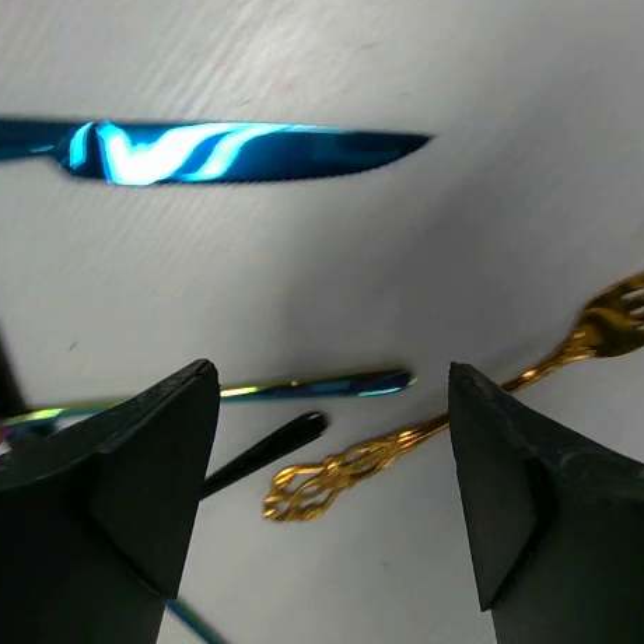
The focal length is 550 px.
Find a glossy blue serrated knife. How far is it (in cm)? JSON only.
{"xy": [132, 154], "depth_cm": 17.7}
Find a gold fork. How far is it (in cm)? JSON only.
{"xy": [636, 314], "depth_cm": 19.3}
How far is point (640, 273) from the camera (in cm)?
18.9
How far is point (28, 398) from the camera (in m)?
0.21
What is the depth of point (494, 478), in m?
0.10
